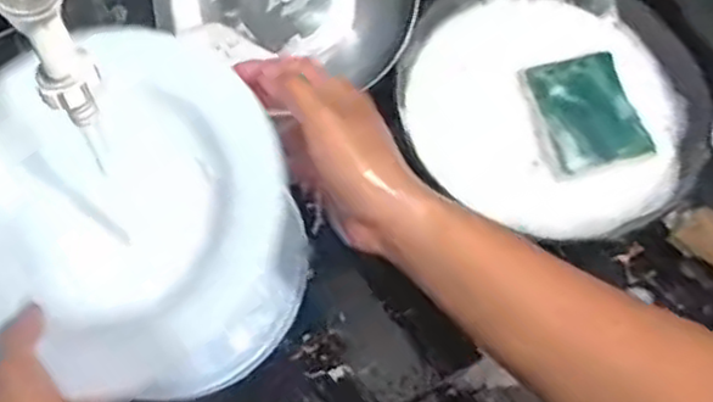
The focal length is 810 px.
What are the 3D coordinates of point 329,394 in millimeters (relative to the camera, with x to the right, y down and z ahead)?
(-27, 166, 714)

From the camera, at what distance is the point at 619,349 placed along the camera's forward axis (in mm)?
444

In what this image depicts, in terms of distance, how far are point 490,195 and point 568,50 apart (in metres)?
0.139

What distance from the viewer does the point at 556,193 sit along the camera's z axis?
68.0cm

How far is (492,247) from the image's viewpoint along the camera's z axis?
1.560ft

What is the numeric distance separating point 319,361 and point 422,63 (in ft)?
0.872

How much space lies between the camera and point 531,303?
1.521ft

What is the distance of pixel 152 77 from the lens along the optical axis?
53.9 cm

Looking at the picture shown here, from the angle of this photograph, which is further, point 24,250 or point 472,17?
point 472,17

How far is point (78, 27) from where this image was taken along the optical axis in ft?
1.974

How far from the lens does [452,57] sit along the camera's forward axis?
693 millimetres

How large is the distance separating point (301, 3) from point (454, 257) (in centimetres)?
32.6

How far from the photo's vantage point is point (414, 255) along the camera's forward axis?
1.586 feet

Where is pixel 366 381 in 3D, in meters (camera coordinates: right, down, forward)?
(0.005, 0.155, 0.720)

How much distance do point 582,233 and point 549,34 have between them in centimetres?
16.8

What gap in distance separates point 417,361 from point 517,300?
27.1cm

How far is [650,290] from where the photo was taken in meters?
0.681

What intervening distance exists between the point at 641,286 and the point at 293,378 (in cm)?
28.1

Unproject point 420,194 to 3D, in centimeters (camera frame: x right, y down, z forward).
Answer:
(3.4, -0.4, 48.8)

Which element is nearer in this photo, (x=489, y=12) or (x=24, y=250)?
(x=24, y=250)
